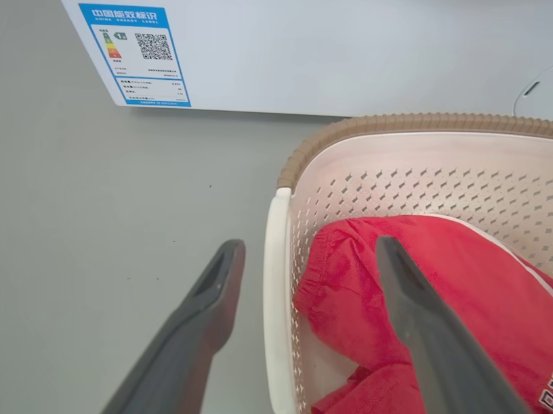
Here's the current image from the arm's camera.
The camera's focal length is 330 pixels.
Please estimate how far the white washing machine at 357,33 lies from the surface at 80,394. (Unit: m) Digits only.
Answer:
0.395
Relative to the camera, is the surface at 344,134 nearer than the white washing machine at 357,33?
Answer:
Yes.
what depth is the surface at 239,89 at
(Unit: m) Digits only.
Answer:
0.378
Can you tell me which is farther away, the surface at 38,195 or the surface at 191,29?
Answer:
surface at 38,195
